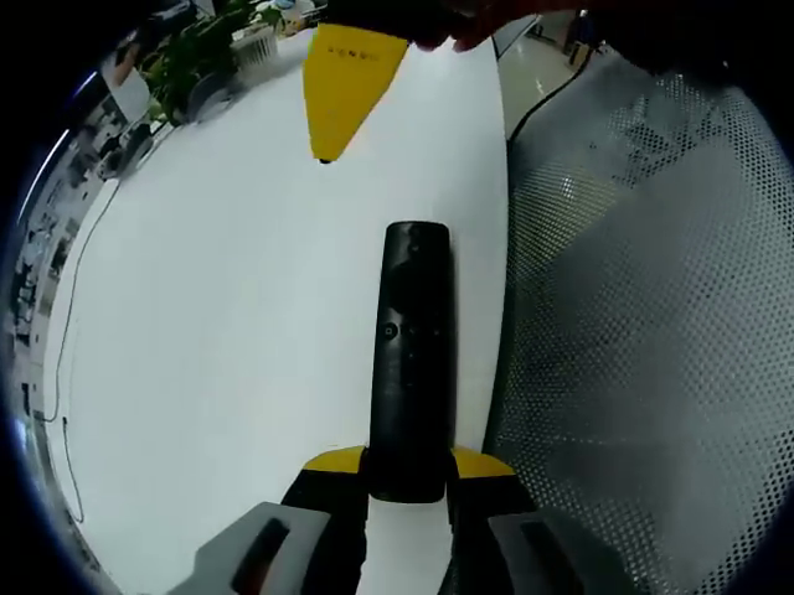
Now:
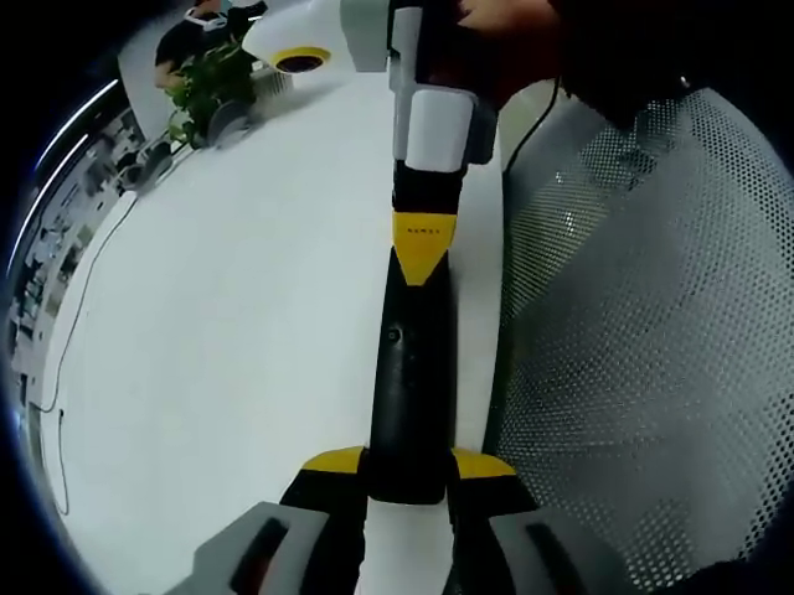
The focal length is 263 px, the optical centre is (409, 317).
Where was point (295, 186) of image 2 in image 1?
[281, 160]
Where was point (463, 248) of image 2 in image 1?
[462, 228]
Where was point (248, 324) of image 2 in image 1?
[237, 317]
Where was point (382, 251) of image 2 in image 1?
[377, 229]
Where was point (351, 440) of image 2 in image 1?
[352, 439]
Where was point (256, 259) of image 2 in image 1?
[241, 245]
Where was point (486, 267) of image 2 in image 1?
[490, 251]
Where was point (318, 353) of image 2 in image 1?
[311, 349]
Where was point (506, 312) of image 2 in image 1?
[509, 301]
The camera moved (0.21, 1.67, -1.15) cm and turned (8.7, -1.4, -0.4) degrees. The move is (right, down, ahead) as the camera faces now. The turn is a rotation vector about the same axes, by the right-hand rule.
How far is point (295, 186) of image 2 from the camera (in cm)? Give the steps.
In image 1: (281, 160)
Lens distortion: too large to triangulate
Depth by eye ≈ 22.3 cm
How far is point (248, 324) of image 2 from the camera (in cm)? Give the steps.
In image 1: (237, 317)
Lens distortion: too large to triangulate
Depth by eye ≈ 15.7 cm
